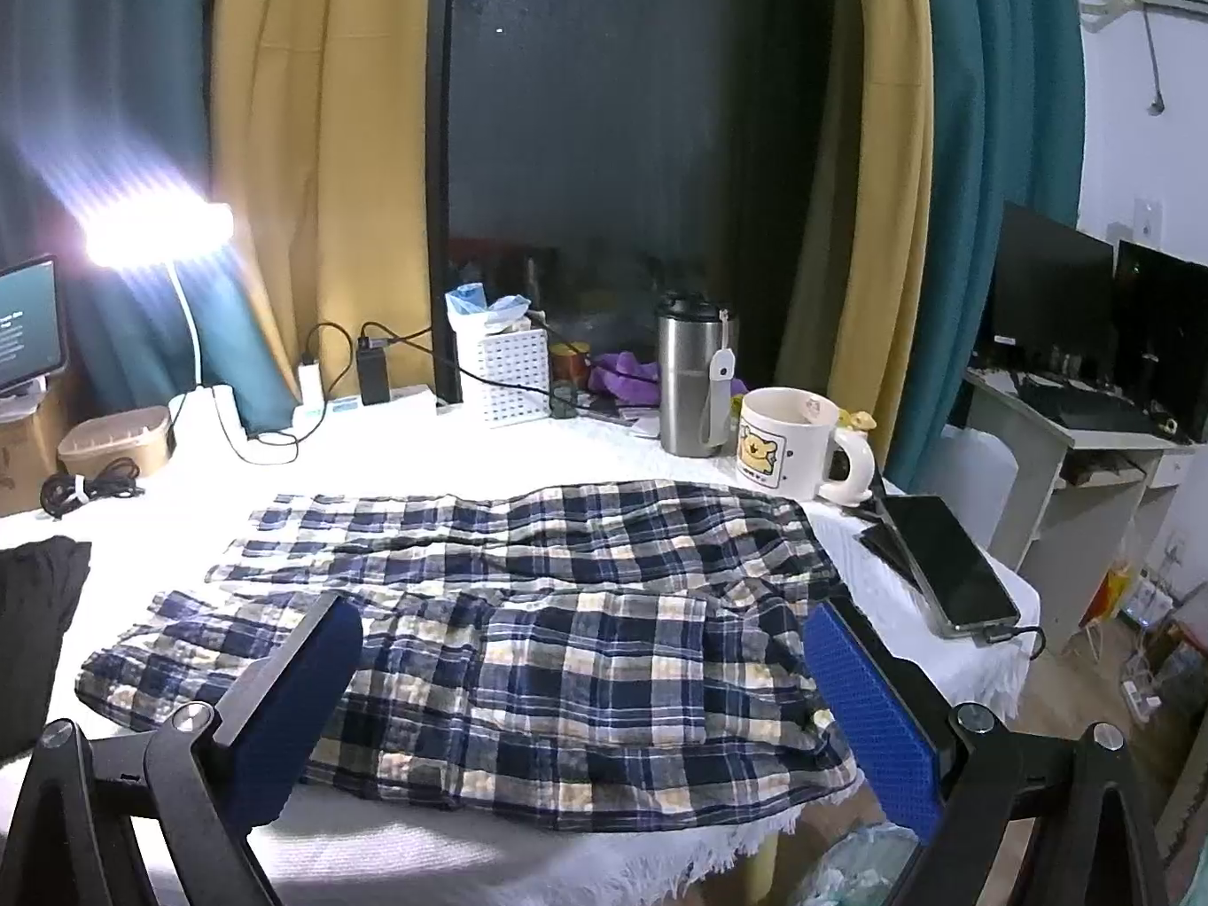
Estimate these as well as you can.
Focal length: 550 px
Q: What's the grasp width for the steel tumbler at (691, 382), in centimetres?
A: 7.8 centimetres, roughly.
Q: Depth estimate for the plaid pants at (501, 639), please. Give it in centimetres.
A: 29.2 centimetres or so.
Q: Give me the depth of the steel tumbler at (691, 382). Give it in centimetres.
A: Its depth is about 53.6 centimetres.
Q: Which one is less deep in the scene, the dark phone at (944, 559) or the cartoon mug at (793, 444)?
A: Pretty sure it's the dark phone.
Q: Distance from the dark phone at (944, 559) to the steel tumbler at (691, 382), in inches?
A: ~11.6 inches
